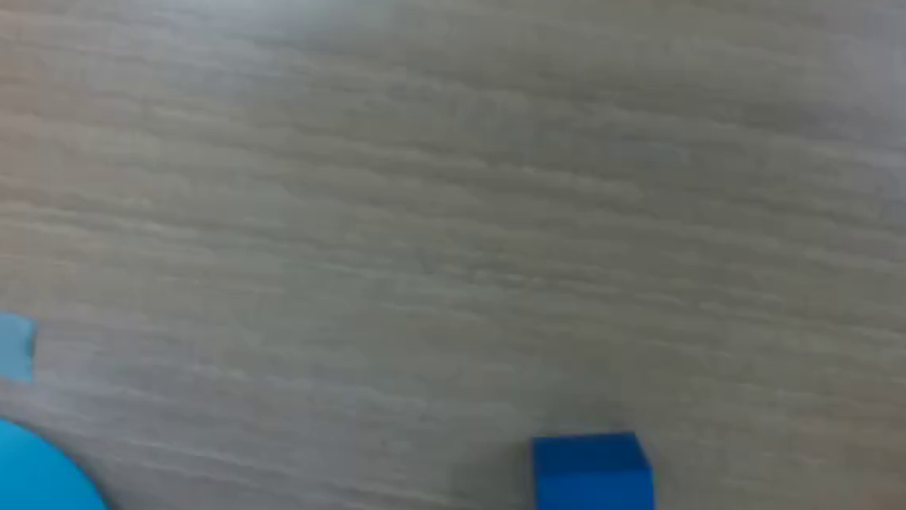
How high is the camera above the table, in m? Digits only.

0.230

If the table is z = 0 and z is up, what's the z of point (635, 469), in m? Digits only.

0.024

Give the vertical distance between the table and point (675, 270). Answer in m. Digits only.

0.000

